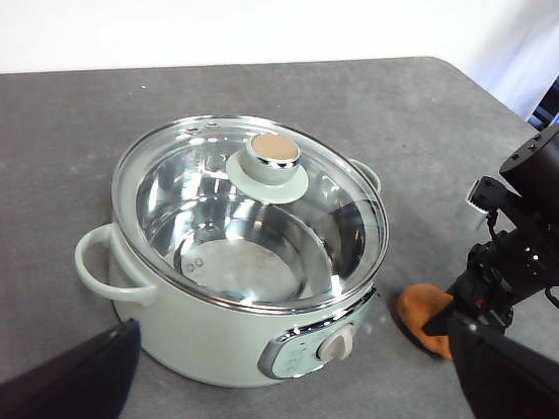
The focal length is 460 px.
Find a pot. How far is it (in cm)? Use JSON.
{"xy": [197, 334], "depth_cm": 34.6}
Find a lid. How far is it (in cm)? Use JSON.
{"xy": [197, 212], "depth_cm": 48.4}
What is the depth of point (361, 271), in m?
0.385
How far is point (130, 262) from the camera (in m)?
0.342
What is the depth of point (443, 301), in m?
0.494
